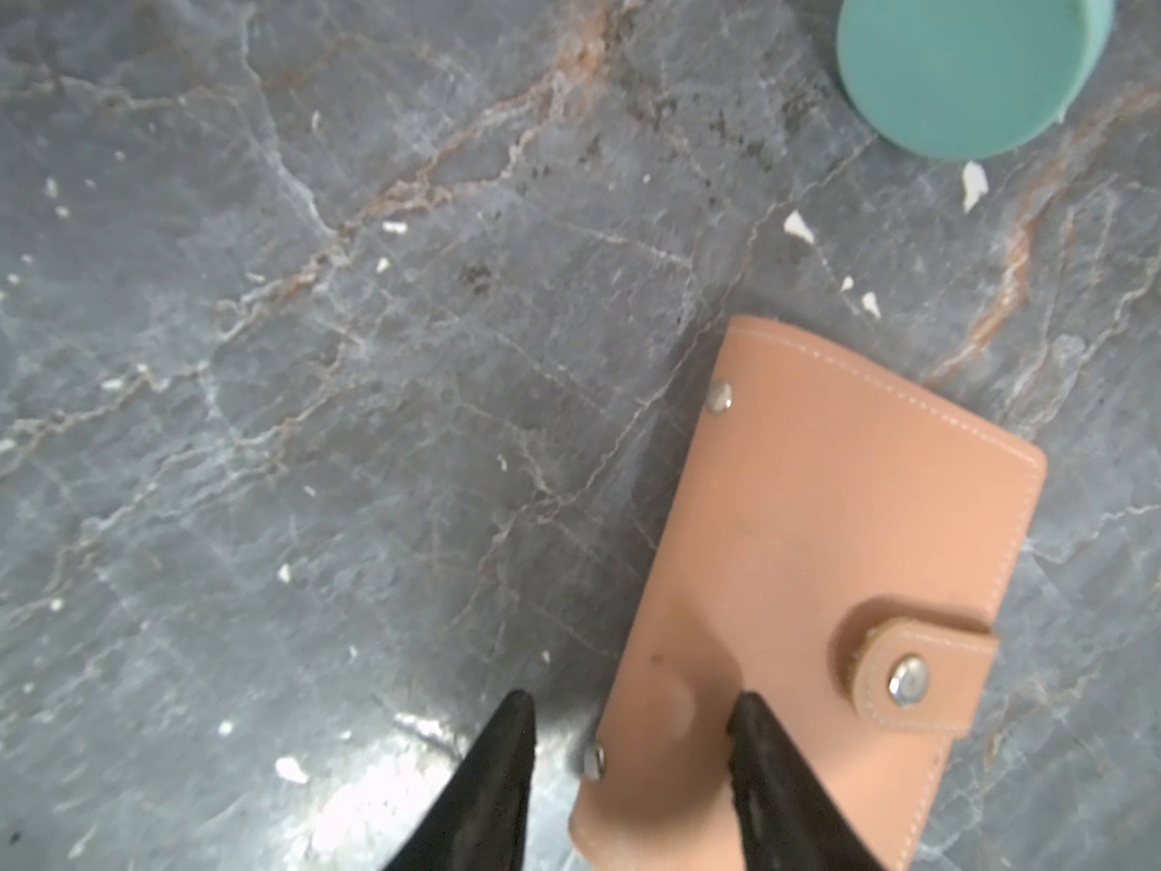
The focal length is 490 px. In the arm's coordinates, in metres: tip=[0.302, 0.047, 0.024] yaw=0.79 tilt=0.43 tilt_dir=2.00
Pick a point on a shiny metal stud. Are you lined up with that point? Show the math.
Shiny metal stud: pixel (601, 766)
Where the gripper would land: (631, 713)
Offset right in the picture: about -0.006 m
Offset up in the picture: about -0.011 m
Picture right, in the arm's axes = (cos(yaw), sin(yaw)) = (cos(0.79), sin(0.79)) = (0.704, 0.710)
Picture up, in the arm's axes = (-sin(yaw), cos(yaw)) = (-0.710, 0.704)
Move = offset right * picture right + offset up * picture up = -0.006 * (0.704, 0.710) + (-0.011) * (-0.710, 0.704) = (0.004, -0.012) m
New position = tip + move = (0.302, 0.047) + (0.004, -0.012) = (0.306, 0.035) m
Distance to move = sqrt(0.004^2 + (-0.012)^2) = 0.013 m
Lined up (within 0.02 m)? 0.013 < 0.02, so yes
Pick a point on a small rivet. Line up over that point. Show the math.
Small rivet: pixel (910, 676)
Where the gripper would land: (631, 713)
Offset right in the picture: about 0.054 m
Offset up in the picture: about 0.006 m
Picture right, in the arm's axes = (cos(yaw), sin(yaw)) = (cos(0.79), sin(0.79)) = (0.704, 0.710)
Picture up, in the arm's axes = (-sin(yaw), cos(yaw)) = (-0.710, 0.704)
Move = offset right * picture right + offset up * picture up = 0.054 * (0.704, 0.710) + 0.006 * (-0.710, 0.704) = (0.034, 0.043) m
New position = tip + move = (0.302, 0.047) + (0.034, 0.043) = (0.336, 0.090) m
Distance to move = sqrt(0.034^2 + 0.043^2) = 0.055 m
Lined up already (within 0.02 m)? 0.055 >= 0.02, so no
